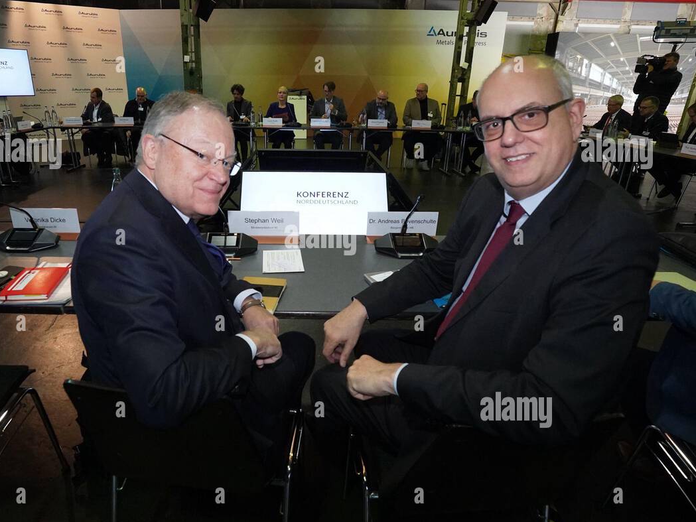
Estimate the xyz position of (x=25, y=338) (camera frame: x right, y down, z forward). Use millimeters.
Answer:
(-2230, 538, 2837)

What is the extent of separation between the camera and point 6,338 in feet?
9.24

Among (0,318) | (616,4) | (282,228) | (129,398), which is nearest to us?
(129,398)

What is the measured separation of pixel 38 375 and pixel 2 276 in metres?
0.99

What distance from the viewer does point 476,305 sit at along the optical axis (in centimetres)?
135

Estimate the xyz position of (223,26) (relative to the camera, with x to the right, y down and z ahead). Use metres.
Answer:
(-3.16, -5.94, 10.87)

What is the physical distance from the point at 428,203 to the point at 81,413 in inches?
219

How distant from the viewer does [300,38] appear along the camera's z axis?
11.2 metres

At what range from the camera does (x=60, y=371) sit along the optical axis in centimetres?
252

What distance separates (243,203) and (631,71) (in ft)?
42.5

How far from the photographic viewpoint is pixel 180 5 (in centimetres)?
656

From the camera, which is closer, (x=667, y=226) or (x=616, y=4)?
(x=667, y=226)

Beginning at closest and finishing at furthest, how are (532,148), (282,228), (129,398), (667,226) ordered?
(129,398)
(532,148)
(282,228)
(667,226)

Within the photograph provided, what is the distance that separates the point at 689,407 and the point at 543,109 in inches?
43.8

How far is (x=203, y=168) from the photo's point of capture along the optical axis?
1362 mm

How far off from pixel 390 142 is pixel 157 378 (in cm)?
780

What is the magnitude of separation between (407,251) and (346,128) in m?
5.80

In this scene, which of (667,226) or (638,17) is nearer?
(667,226)

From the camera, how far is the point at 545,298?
121 centimetres

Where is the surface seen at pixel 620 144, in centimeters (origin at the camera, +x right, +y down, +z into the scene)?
(380, -163, 635)

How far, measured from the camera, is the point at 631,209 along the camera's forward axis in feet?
3.93

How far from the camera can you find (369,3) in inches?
447
